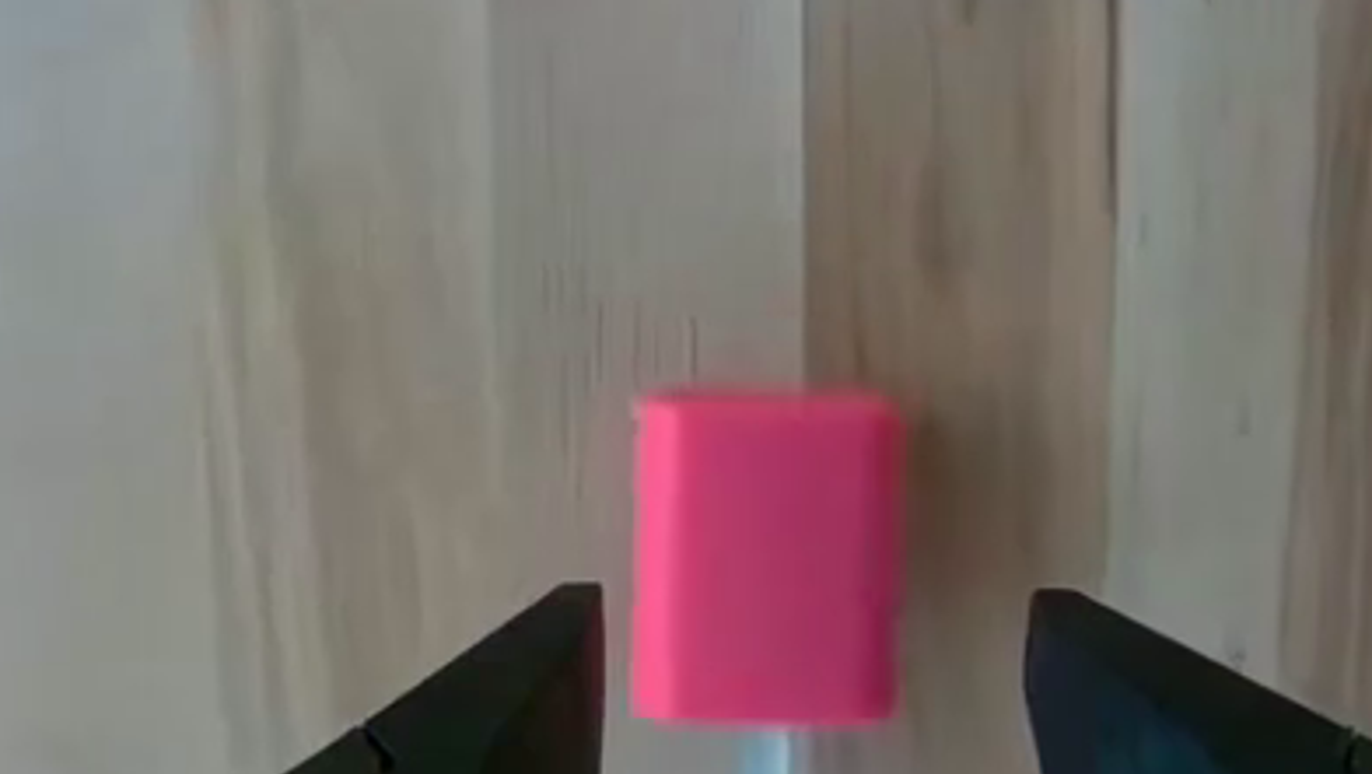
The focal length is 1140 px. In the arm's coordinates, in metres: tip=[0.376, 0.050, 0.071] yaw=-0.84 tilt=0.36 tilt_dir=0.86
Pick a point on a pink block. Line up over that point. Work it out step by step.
Pink block: pixel (768, 555)
Going straight down, the gripper lands at: (807, 625)
Gap right in the picture ≈ -0.005 m
Gap up in the picture ≈ 0.008 m
Picture right, in the arm's axes = (cos(yaw), sin(yaw)) = (cos(-0.84), sin(-0.84)) = (0.667, -0.745)
Picture up, in the arm's axes = (-sin(yaw), cos(yaw)) = (0.745, 0.667)
Move = gap right · picture right + gap up · picture up = -0.005 · (0.667, -0.745) + 0.008 · (0.745, 0.667) = (0.003, 0.009) m
New position = tip + move = (0.376, 0.050) + (0.003, 0.009) = (0.379, 0.059) m
Length of the move = √(0.003² + 0.009²) = 0.009 m
Lined up already (within 0.02 m)? 0.009 < 0.02, so yes
